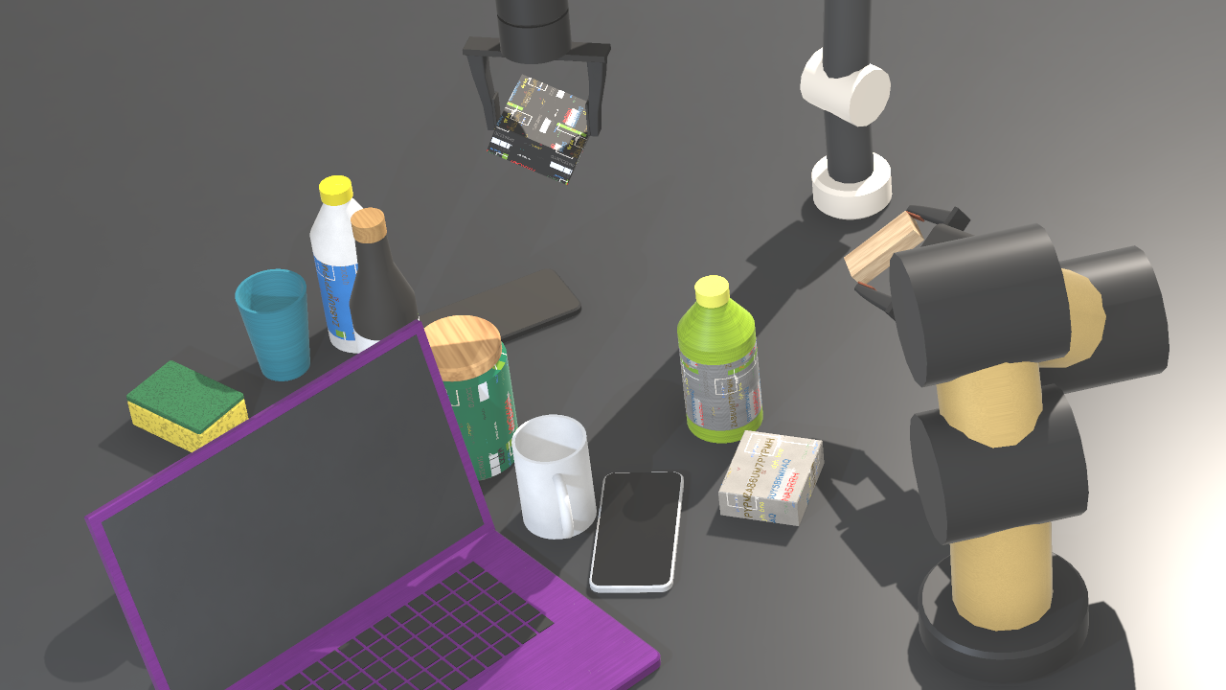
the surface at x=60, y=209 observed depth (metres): 3.47
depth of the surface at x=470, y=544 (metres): 3.00
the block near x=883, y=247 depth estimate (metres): 3.04
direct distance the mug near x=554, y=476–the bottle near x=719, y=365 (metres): 0.19
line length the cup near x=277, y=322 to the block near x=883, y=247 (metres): 0.57
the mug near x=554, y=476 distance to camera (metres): 2.96
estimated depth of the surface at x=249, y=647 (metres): 2.89
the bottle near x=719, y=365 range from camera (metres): 3.03
